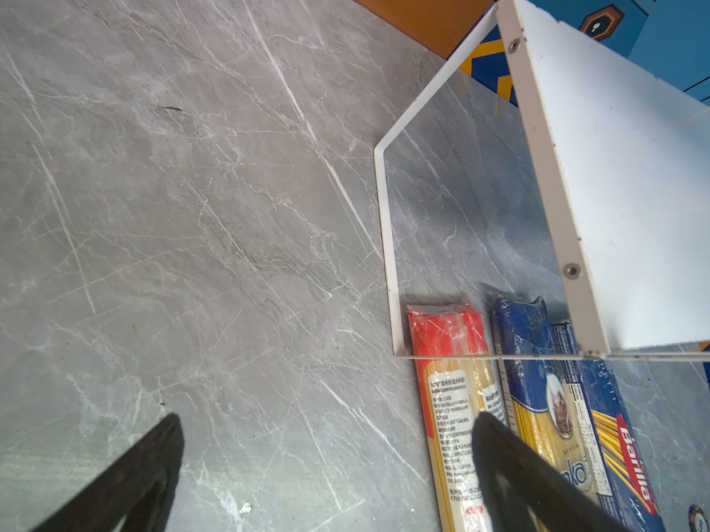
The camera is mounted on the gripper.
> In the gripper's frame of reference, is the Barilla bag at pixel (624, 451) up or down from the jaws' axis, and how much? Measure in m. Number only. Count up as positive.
-0.211
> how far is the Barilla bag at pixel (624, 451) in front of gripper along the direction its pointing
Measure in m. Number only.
0.126
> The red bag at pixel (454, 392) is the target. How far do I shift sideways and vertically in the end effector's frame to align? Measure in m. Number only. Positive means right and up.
[0.105, -0.120]
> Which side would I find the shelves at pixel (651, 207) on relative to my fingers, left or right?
right
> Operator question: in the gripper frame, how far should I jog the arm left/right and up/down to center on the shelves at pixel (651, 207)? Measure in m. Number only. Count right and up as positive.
[0.196, 0.034]
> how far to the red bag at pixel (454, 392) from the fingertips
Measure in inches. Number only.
7.8
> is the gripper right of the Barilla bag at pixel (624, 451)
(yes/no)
No.
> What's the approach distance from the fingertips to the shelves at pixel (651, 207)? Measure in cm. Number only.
11.4
